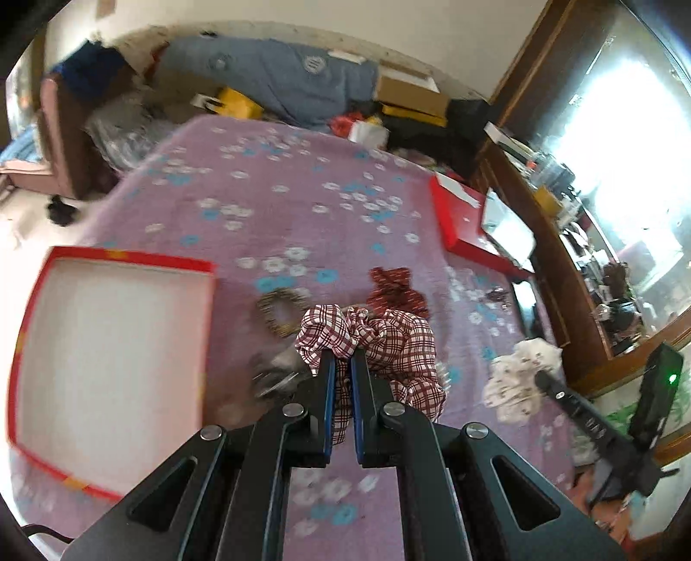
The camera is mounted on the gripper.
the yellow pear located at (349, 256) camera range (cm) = yellow pear not found
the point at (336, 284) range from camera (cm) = 34
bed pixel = (268, 207)
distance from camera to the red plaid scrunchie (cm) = 13
